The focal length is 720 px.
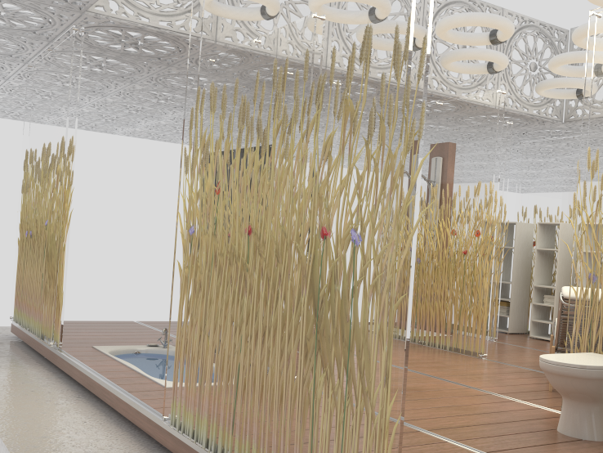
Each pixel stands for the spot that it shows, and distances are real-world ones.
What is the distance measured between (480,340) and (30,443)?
444cm

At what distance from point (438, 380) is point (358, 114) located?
11.8 feet

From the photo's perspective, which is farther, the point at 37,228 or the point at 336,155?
the point at 37,228

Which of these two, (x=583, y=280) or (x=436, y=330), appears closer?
(x=583, y=280)

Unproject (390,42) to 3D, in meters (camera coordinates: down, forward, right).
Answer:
(-0.59, 2.32, 0.29)

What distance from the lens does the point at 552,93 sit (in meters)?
8.86

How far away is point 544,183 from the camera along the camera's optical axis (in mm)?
9534

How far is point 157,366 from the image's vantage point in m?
5.58

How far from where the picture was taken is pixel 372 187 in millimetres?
2339

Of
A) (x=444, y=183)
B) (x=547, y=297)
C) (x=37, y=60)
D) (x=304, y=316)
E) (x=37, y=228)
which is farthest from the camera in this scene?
(x=547, y=297)

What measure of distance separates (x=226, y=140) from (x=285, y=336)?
3.37 ft

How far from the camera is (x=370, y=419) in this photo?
226cm

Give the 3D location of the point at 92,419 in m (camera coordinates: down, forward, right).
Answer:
(1.16, 4.37, -1.26)

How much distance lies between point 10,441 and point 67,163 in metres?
2.86

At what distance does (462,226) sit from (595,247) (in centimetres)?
279

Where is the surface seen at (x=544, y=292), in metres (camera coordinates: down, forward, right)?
(0.84, 9.21, 3.12)

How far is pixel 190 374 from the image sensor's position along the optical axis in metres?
3.47

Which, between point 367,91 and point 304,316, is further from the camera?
point 304,316

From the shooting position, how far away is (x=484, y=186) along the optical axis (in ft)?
23.1

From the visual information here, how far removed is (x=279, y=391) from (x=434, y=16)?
6.47m

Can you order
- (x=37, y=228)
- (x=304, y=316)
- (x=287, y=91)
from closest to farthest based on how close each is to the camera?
(x=304, y=316) → (x=287, y=91) → (x=37, y=228)

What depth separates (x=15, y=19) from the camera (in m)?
6.56

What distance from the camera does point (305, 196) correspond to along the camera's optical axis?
106 inches
